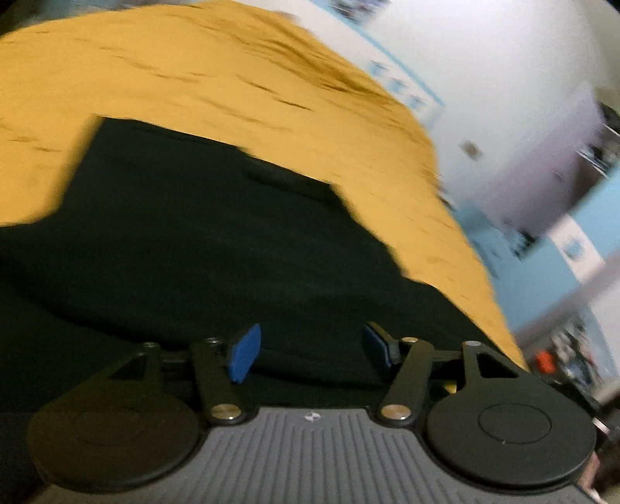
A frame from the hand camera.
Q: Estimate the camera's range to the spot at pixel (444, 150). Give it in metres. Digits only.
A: 1.84
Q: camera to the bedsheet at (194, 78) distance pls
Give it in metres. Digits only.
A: 0.48
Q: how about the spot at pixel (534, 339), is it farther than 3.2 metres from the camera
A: no
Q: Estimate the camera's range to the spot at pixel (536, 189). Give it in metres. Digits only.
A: 1.55
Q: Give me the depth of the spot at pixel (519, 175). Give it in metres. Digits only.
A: 1.50
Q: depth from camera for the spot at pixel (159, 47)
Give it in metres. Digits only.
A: 0.47
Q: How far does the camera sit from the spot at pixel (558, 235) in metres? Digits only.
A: 1.29
